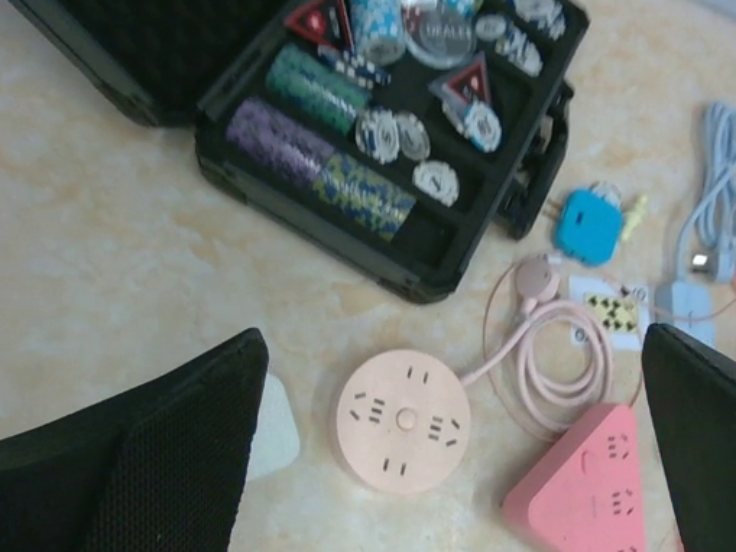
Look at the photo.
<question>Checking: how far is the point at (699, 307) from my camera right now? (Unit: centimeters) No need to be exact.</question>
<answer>54 cm</answer>
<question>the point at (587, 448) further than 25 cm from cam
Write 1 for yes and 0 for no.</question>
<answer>1</answer>
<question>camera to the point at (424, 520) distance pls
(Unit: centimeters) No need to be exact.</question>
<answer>46 cm</answer>
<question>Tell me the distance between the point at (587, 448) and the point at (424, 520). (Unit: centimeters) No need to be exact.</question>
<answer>13 cm</answer>
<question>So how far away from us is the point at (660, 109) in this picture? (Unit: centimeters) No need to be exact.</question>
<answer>63 cm</answer>
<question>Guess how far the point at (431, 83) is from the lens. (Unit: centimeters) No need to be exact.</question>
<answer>49 cm</answer>
